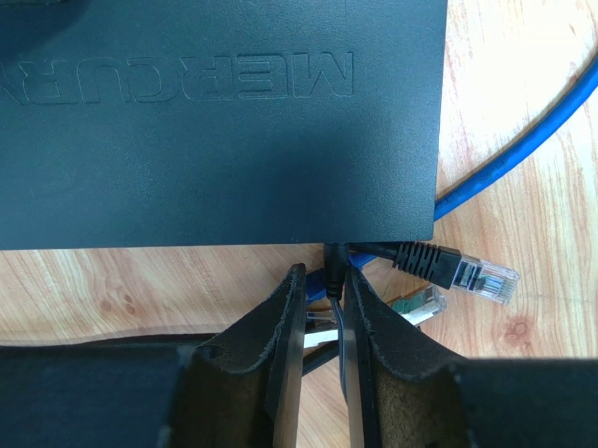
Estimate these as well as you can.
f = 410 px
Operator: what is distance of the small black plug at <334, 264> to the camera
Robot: 14.0 cm.
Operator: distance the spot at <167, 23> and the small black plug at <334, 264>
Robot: 8.7 cm.
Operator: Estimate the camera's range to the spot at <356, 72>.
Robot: 10.6 cm.
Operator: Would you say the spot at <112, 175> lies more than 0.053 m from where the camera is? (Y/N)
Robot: Y.
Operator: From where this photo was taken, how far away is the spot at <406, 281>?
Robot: 16.1 cm.
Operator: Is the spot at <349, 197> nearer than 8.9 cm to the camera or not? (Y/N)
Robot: N.
